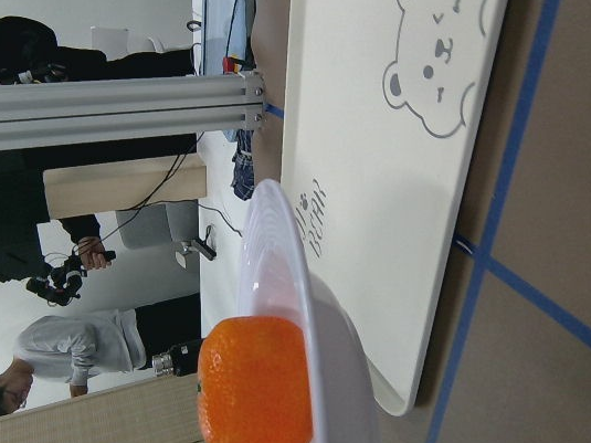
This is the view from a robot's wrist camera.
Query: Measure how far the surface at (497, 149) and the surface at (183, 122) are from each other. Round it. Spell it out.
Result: Thirty-seven centimetres.
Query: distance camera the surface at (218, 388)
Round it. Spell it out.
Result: Nineteen centimetres.
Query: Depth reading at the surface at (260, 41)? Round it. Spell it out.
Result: Sixty centimetres.
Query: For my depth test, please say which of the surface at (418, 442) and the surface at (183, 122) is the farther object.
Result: The surface at (183, 122).
